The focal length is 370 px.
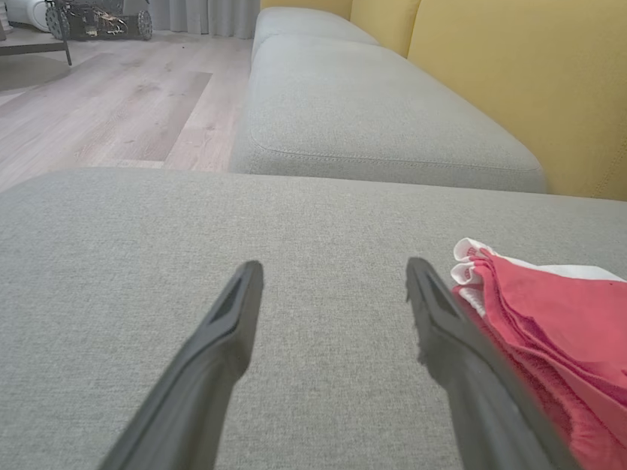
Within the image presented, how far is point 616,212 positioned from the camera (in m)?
0.419

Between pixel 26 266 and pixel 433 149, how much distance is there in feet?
1.817

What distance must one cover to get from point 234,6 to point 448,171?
334.8 centimetres

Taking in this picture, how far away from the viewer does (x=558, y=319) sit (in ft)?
0.592

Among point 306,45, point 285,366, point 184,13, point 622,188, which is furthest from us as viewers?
point 184,13

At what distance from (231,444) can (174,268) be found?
0.135 meters

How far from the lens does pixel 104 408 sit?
0.600 feet

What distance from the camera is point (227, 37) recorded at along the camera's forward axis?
10.595ft

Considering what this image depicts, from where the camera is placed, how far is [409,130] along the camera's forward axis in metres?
0.633

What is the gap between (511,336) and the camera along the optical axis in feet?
0.525

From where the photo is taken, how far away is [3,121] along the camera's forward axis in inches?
52.94

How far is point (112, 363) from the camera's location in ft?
0.666

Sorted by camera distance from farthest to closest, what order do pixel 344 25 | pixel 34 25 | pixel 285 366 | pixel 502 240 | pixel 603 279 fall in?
pixel 34 25, pixel 344 25, pixel 502 240, pixel 603 279, pixel 285 366

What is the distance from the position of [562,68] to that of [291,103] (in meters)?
0.519

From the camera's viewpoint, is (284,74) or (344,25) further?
(344,25)

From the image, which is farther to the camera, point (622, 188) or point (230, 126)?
point (230, 126)

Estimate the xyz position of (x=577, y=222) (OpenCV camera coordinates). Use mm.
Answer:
(283, -14, 376)

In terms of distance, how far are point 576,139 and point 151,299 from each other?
72.6 cm

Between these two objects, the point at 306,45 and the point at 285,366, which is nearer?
the point at 285,366

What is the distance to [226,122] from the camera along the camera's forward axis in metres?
1.555

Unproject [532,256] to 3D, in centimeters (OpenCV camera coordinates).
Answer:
(19.0, 1.8, 30.7)

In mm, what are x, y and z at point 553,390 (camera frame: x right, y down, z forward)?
(98, 64, 143)

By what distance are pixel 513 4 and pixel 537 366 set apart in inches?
38.60
